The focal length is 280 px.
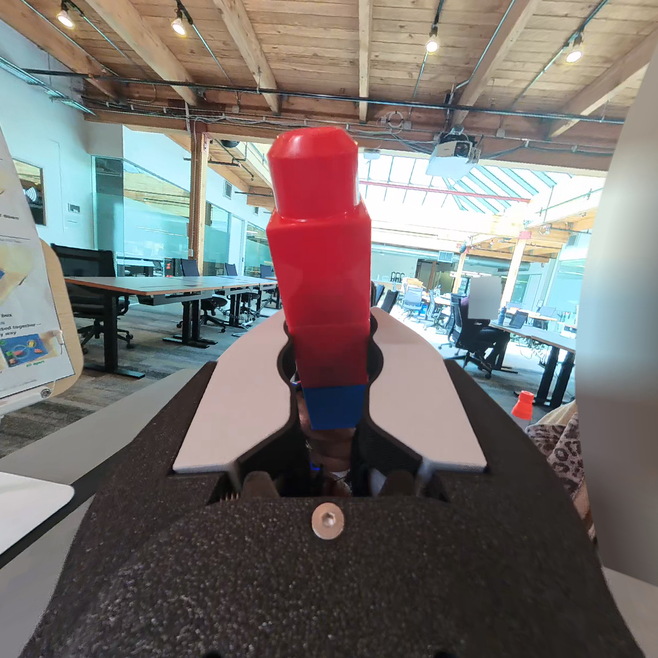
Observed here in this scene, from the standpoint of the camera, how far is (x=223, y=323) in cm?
415.0

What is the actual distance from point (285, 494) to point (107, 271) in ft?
10.794

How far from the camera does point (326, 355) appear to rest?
115 millimetres

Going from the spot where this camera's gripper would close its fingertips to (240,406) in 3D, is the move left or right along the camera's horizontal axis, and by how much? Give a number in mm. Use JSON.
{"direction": "left", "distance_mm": 25}

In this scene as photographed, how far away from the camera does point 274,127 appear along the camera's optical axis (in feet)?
13.398

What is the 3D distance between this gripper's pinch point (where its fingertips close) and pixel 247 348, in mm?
56

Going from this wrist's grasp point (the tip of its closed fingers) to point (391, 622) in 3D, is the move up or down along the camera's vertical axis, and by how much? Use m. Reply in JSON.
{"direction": "down", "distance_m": 0.050}

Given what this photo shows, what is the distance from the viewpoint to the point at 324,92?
3.741 m

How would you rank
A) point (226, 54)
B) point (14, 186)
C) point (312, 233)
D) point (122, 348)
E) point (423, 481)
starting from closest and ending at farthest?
point (423, 481) → point (312, 233) → point (14, 186) → point (122, 348) → point (226, 54)

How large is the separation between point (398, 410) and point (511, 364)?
507.3 centimetres

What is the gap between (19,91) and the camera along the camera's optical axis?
11.442 ft

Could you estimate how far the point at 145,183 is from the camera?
16.366ft

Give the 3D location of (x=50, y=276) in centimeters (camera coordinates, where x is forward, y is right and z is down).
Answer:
(40.4, -40.8, -7.7)

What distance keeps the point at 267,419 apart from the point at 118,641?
0.042 metres

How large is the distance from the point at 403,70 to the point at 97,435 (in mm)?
4326

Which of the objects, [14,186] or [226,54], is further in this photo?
[226,54]

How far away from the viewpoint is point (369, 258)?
0.090m

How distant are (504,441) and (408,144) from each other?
15.487ft

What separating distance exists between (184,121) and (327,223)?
5.630 metres

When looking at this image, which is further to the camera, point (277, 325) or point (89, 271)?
point (89, 271)

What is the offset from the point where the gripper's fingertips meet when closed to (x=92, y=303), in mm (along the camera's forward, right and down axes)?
(2540, -2305, -243)

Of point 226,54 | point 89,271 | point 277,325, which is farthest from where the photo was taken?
point 226,54

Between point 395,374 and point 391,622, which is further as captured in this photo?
point 395,374

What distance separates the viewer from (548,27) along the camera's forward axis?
2435 mm

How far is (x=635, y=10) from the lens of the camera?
2210 millimetres

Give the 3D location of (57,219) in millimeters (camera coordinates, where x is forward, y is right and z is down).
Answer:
(4185, -4123, -1655)

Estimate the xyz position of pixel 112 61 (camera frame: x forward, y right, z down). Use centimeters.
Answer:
(372.5, -292.0, -360.9)
